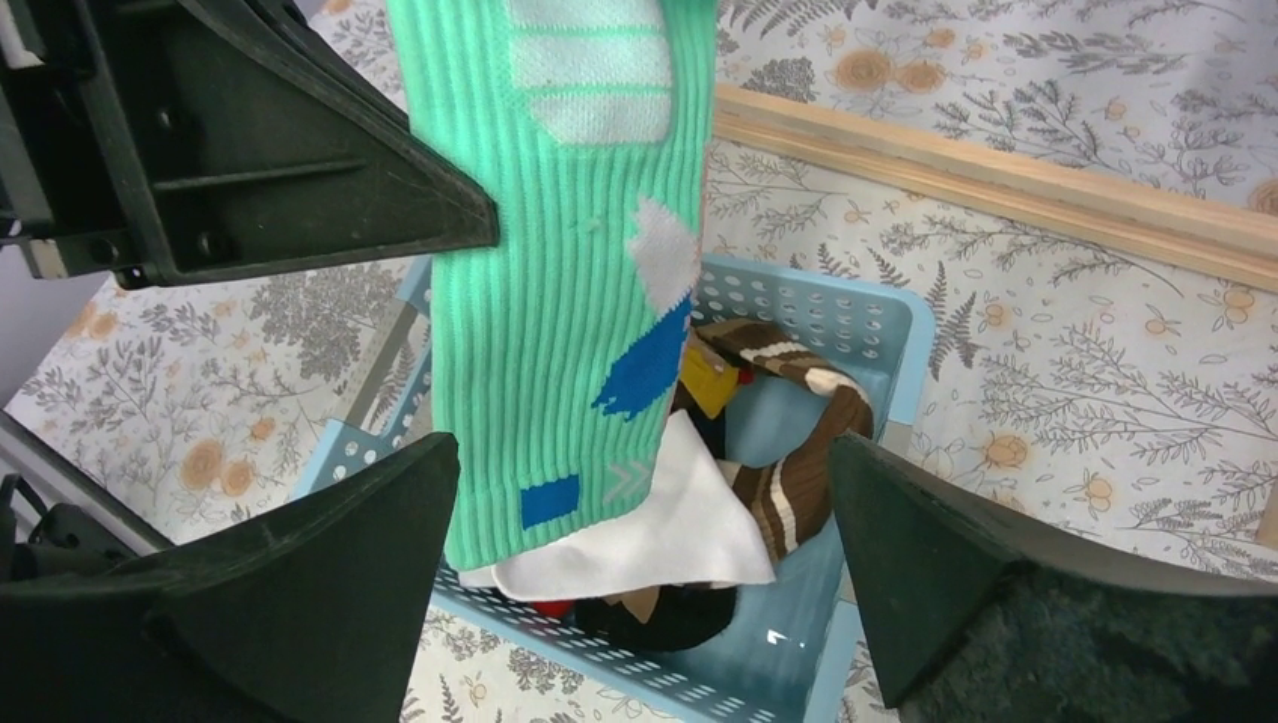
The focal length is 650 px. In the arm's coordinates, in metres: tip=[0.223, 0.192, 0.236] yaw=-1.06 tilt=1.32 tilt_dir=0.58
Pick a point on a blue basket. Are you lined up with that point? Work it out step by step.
Blue basket: at (764, 677)
Where the gripper would land if lowered vertically: (753, 561)
Error right in the image ≈ -0.005 m
Error up in the image ≈ -0.049 m
Image right, in the arm's axes = (cos(yaw), sin(yaw)) = (cos(-1.06), sin(-1.06)) = (0.489, -0.872)
Image up, in the arm's axes = (-sin(yaw), cos(yaw)) = (0.872, 0.489)
Move = error right × image right + error up × image up = -0.005 × (0.489, -0.872) + (-0.049) × (0.872, 0.489) = (-0.045, -0.020) m
Target = tip + move = (0.223, 0.192) + (-0.045, -0.020) = (0.178, 0.172) m
Distance to move = √((-0.045)² + (-0.020)²) = 0.049 m
Lined up (within 0.02 m)? 0.049 ≥ 0.02, so no
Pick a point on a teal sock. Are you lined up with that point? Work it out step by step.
Teal sock: at (561, 89)
Where the gripper would land if lowered vertically: (753, 561)
Error right in the image ≈ -0.008 m
Error up in the image ≈ 0.079 m
Image right, in the arm's axes = (cos(yaw), sin(yaw)) = (cos(-1.06), sin(-1.06)) = (0.489, -0.872)
Image up, in the arm's axes = (-sin(yaw), cos(yaw)) = (0.872, 0.489)
Move = error right × image right + error up × image up = -0.008 × (0.489, -0.872) + 0.079 × (0.872, 0.489) = (0.065, 0.046) m
Target = tip + move = (0.223, 0.192) + (0.065, 0.046) = (0.288, 0.238) m
Distance to move = √(0.065² + 0.046²) = 0.080 m
Lined up (within 0.02 m)? 0.080 ≥ 0.02, so no
